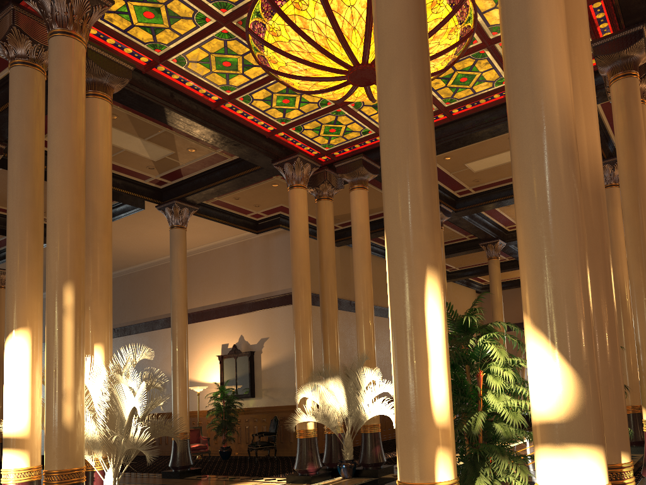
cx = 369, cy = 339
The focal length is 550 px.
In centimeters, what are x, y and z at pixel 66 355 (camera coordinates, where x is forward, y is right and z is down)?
(534, -292, 15)

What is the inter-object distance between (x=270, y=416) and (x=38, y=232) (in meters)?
9.46

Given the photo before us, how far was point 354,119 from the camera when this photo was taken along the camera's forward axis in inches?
372

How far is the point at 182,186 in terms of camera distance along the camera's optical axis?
460 inches

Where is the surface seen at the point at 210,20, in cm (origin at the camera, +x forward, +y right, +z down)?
(680, -199, -396)

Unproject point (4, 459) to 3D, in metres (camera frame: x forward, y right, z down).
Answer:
(5.68, -3.73, 1.23)

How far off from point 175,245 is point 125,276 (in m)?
8.07

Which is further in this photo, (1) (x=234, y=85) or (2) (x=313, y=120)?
(2) (x=313, y=120)

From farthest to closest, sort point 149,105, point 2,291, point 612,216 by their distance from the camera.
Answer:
point 2,291, point 612,216, point 149,105

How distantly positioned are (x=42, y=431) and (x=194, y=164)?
15375mm

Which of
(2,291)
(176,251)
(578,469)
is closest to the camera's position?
(578,469)

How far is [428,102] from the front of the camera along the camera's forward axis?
3.39 meters

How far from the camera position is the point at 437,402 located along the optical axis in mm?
3150

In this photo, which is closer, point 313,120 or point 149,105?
point 149,105

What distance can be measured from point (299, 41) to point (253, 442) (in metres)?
9.63

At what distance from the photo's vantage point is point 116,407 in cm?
600

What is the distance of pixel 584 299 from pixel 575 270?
0.49 ft

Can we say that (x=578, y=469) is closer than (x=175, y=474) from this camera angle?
Yes

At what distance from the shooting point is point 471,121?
958 cm

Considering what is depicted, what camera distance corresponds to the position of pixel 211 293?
1645 cm

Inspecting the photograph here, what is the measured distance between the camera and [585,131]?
3562mm

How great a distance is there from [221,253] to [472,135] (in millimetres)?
9127

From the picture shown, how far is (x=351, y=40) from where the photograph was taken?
6.58 metres
